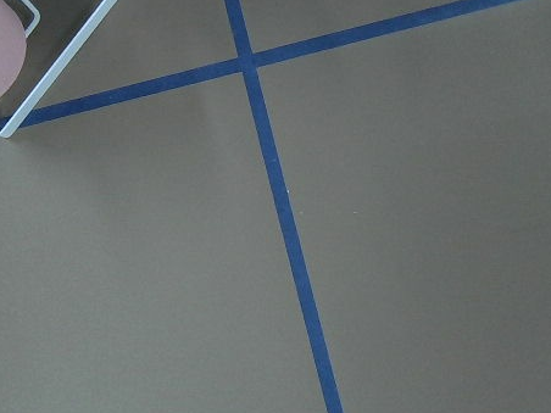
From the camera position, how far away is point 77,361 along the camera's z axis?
378mm

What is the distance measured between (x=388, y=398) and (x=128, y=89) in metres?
0.270

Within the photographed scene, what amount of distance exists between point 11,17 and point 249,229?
193mm

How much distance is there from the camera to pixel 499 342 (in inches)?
15.12

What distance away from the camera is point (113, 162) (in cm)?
37.8

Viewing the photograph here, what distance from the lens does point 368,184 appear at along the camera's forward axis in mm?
382

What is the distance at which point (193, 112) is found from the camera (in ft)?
1.243

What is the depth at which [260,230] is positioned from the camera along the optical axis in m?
0.380

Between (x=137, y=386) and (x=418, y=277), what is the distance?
0.660 feet

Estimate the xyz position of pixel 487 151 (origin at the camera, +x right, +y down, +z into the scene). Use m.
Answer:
(0.140, -0.037, 0.383)

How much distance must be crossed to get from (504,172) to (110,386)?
11.75 inches

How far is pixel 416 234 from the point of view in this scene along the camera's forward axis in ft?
1.255

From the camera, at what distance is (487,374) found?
1.260 feet

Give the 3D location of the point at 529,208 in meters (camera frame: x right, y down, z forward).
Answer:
(0.168, 0.001, 0.384)

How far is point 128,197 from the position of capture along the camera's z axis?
0.378 metres

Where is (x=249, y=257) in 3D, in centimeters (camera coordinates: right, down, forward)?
(-1.8, 3.4, 38.0)

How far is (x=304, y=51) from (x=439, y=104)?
3.81 inches

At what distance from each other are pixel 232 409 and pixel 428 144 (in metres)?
0.220
